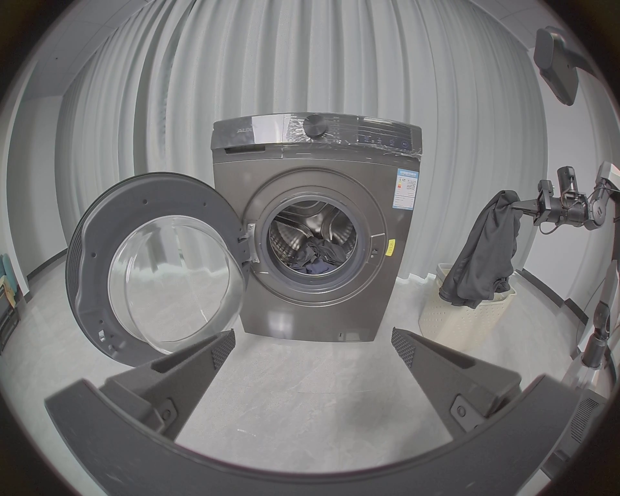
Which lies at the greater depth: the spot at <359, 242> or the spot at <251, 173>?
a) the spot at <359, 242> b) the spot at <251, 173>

a

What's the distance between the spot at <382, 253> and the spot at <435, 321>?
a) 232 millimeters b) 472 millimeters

b

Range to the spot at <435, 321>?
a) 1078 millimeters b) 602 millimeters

b

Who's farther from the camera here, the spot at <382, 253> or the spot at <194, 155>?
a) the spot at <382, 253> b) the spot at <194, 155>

b

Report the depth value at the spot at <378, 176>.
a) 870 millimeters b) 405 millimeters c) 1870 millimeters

b

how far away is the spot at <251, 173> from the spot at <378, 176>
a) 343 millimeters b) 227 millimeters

a

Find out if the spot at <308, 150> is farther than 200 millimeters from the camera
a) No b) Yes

b

